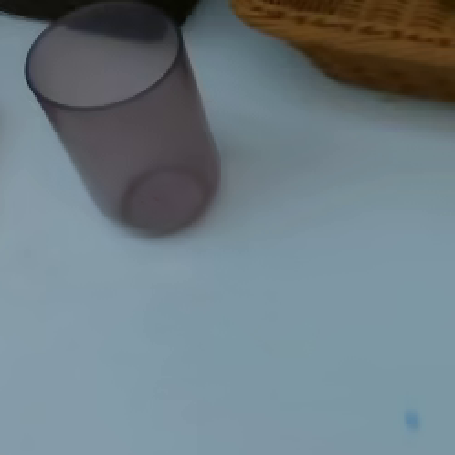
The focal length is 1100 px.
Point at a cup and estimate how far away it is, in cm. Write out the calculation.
Pixel: (126, 116)
Endpoints: (77, 10), (195, 220)
Span in pixels = √((195 − 77)² + (220 − 10)²) = 241 px
Real span ≈ 10.1 cm
Depth = focal length × real span / span in pixels = 1100 × 10.1 / 241 = 46.1 cm
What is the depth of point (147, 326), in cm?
45.4
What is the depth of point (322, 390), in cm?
43.1
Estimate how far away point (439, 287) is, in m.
0.457
